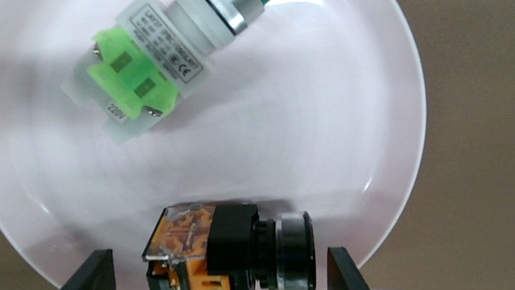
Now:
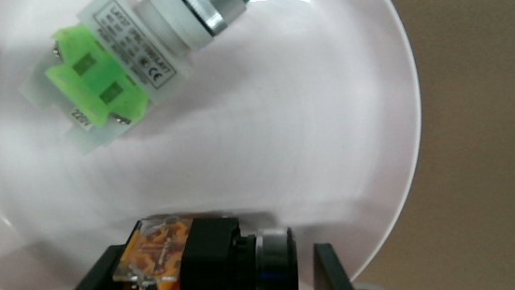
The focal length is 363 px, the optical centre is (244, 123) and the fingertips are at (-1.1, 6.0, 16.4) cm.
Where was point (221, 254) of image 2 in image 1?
[243, 235]
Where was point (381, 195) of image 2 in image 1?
[389, 184]
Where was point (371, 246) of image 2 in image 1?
[380, 232]
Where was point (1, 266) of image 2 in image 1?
[41, 250]
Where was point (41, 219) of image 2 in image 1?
[77, 207]
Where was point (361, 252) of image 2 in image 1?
[370, 237]
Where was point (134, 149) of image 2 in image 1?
[161, 141]
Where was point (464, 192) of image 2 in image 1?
[467, 182]
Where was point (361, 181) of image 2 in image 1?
[370, 169]
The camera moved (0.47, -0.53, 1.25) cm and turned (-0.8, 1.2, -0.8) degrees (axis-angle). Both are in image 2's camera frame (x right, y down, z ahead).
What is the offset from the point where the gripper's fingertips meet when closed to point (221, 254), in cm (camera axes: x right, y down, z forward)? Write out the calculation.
Same point in image 1: (243, 235)
Lens distortion: small
Without the rotation = (243, 235) rotated by (0.8, -1.2, 0.8) degrees = (234, 229)
Disparity in y = 229 - 254 = -25 px
Pixels from centre = 229 - 123 = 106 px
Depth = (focal length * move down - pixels from centre * move ahead) / disparity = (363 * (-0.53) - 106 * 1.25) / (-25) = (-192.39 - 132.5) / (-25) = -324.89 / (-25) = 13.0 cm
Right of the camera = (x - centre x) * depth / focal length = (221 - 244) * 13.0 / 363 = -0.8 cm
Down from the camera = (y - centre y) * depth / focal length = (254 - 123) * 13.0 / 363 = 4.7 cm
Offset = (right, down, depth) - fingertips = (-0.8, 4.7, 13.0) - (-1.1, 6.0, 16.4) = (0.3, -1.3, -3.4) cm
Is that point where the fingertips would close? maybe
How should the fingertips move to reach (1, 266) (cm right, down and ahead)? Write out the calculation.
Same point in image 1: (41, 250)
Lens distortion: small
Without the rotation = (41, 250) rotated by (0.8, -1.2, 0.8) degrees = (30, 243)
Disparity in x = 30 - 1 = 29 px
Pixels from centre = 30 - 244 = -214 px
Depth = (focal length * move right - pixels from centre * move ahead) / disparity = (363 * 0.47 - (-214) * 1.25) / 29 = (170.61 - (-267.5)) / 29 = 438.11 / 29 = 15.1 cm
Right of the camera = (x - centre x) * depth / focal length = (1 - 244) * 15.1 / 363 = -10.1 cm
Down from the camera = (y - centre y) * depth / focal length = (266 - 123) * 15.1 / 363 = 5.9 cm
Offset = (right, down, depth) - fingertips = (-10.1, 5.9, 15.1) - (-1.1, 6.0, 16.4) = (-9.0, -0.1, -1.3) cm
Is that point where the fingertips would close? no
